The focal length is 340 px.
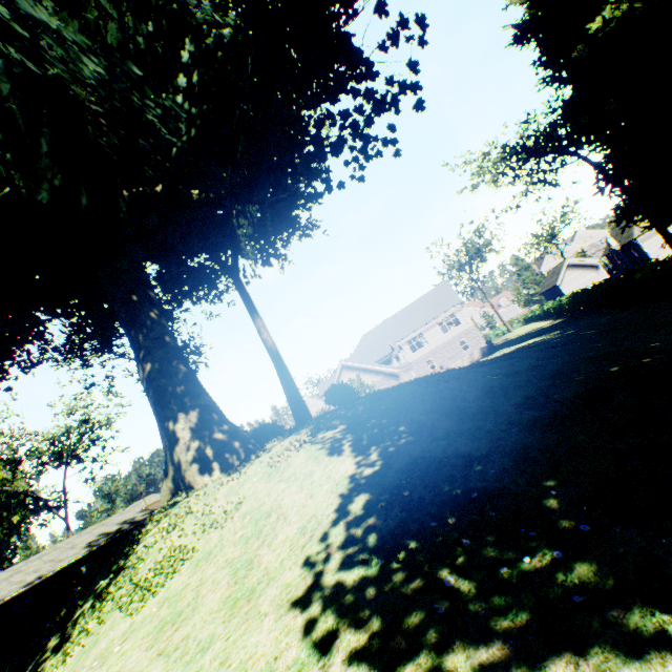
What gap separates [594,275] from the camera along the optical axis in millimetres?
44094

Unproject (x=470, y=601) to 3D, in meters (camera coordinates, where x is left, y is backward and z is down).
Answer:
(-1.20, -2.99, 2.36)

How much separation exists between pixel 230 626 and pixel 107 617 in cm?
477

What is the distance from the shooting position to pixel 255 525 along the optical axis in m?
7.17

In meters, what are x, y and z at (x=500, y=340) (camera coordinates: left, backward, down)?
(-21.21, -43.38, 0.61)

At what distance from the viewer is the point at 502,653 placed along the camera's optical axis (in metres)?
2.41

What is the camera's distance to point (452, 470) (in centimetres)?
568

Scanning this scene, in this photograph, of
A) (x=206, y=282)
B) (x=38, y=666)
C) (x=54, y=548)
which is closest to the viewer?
(x=38, y=666)

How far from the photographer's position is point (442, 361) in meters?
46.2

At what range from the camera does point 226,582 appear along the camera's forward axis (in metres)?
5.71

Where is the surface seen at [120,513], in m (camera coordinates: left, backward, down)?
(25.89, -40.31, 21.35)

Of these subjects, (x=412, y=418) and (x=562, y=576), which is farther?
(x=412, y=418)

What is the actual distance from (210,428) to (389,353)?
29352 millimetres

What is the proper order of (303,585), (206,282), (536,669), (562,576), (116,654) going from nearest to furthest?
1. (536,669)
2. (562,576)
3. (303,585)
4. (116,654)
5. (206,282)

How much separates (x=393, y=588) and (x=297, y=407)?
43.4ft

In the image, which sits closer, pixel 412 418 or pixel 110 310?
pixel 412 418

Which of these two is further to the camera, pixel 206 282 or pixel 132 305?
pixel 206 282

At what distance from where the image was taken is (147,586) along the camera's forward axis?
7.04 metres

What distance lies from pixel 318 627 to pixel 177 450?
10231mm

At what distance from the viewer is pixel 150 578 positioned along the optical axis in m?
7.29

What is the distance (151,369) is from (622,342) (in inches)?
612

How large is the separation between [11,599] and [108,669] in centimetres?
3501

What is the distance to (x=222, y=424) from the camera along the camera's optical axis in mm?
13062
